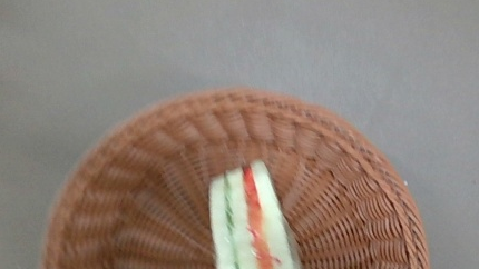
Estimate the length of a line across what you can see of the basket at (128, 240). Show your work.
True span ≈ 28.7 cm
Opposite edges: (44, 261), (428, 264)
Span in pixels = √((428 − 44)² + (264 − 261)²) = 384 px
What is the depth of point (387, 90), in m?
0.372
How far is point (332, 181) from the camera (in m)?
0.364
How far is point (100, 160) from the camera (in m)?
0.312
